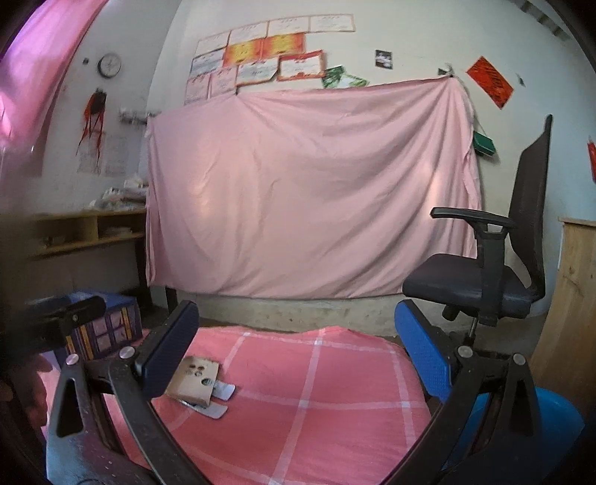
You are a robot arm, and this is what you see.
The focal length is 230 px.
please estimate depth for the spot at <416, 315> 9.0 centimeters
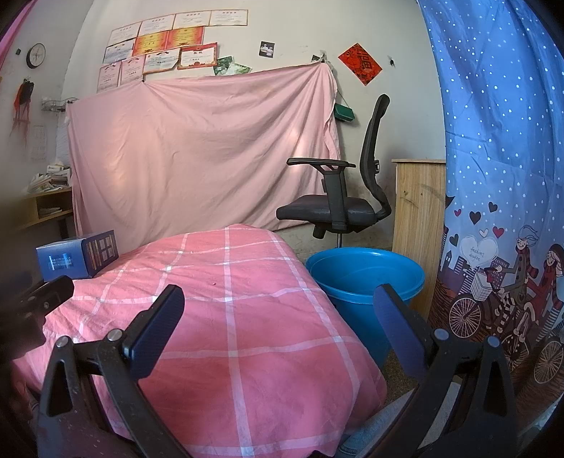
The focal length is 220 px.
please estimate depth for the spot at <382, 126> 151.2 centimeters
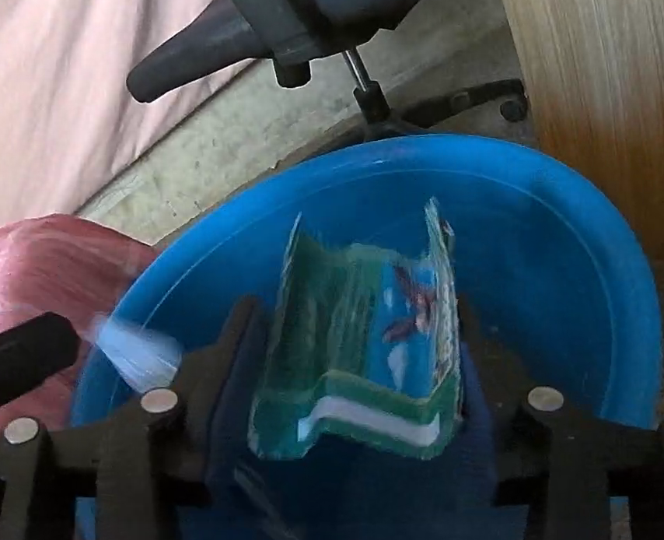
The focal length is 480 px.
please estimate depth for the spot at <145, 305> 26.8 centimeters
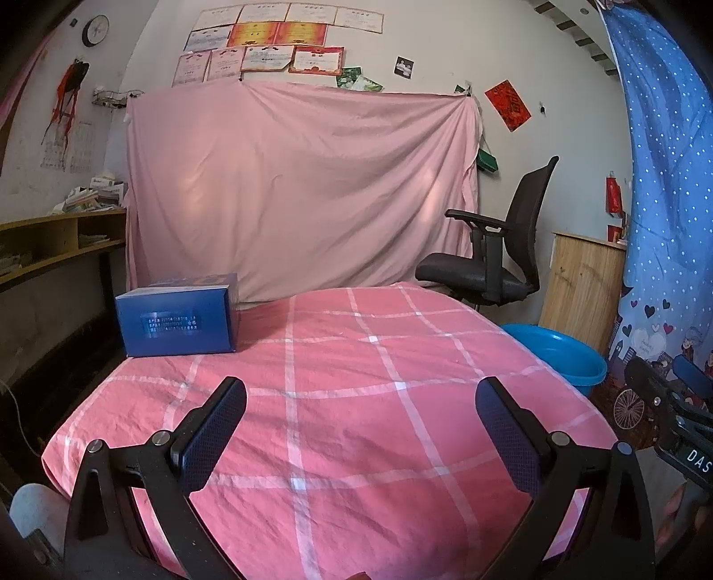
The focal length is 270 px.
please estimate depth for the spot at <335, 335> 35.1 centimeters
